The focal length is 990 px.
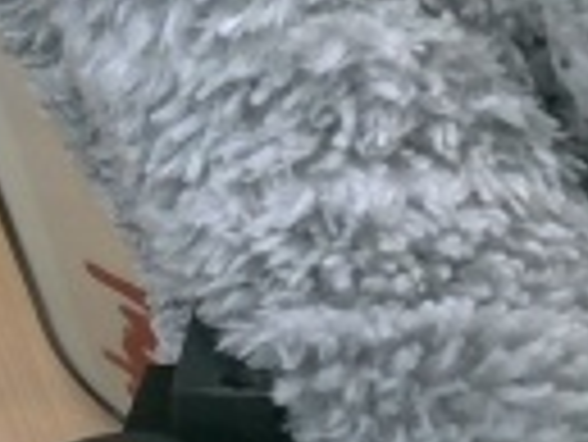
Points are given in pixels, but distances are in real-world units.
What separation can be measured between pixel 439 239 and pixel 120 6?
0.029 metres

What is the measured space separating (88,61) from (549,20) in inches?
1.39

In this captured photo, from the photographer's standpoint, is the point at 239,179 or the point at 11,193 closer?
the point at 239,179

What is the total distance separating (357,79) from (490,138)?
1.1 cm

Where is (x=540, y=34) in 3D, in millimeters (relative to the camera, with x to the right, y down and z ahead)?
(19, -14, 76)

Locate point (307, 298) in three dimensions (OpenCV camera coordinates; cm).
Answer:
(0.1, 0.6, 7.4)

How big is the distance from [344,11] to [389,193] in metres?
0.014

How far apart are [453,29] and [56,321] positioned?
0.171 m

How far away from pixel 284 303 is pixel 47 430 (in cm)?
20.6

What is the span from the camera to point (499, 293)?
7.2 cm

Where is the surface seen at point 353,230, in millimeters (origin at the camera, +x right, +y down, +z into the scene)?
(4, 1, 73)

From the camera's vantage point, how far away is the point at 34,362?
10.83 inches

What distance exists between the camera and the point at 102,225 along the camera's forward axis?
18.7 centimetres

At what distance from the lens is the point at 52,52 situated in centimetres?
8.1

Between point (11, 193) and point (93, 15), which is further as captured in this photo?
point (11, 193)

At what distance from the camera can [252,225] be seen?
0.246ft

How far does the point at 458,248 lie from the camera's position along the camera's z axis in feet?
0.236

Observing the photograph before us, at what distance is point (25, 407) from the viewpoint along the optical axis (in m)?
0.268

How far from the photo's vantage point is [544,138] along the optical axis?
0.076 meters

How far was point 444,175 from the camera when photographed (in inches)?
2.87
